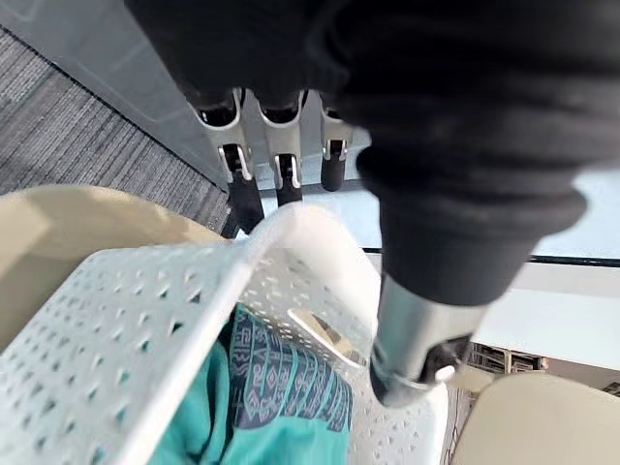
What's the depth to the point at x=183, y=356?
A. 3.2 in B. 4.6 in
A
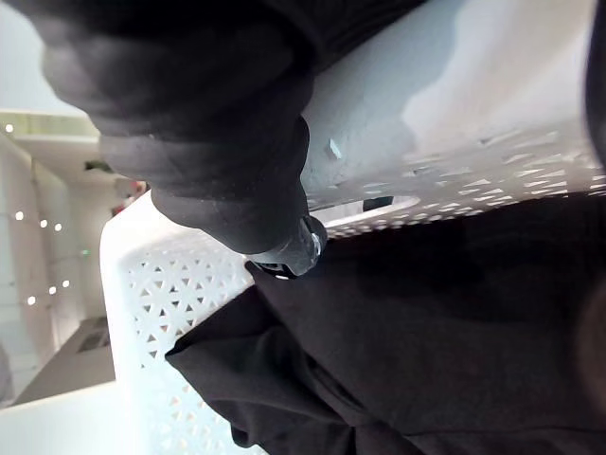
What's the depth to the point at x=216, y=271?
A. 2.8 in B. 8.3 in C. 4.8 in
B
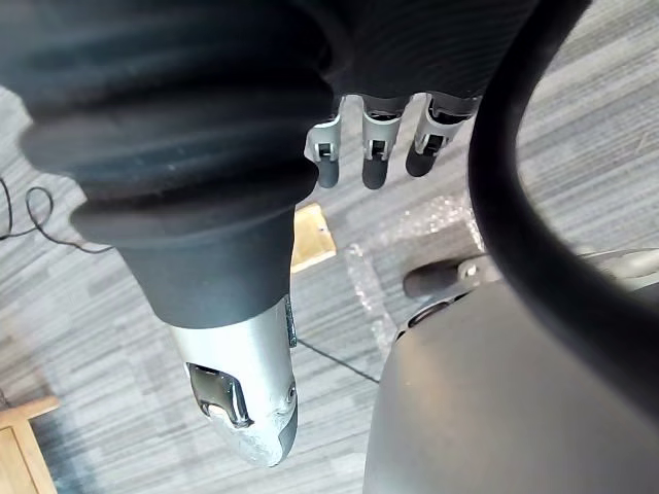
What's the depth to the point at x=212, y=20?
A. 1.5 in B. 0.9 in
A
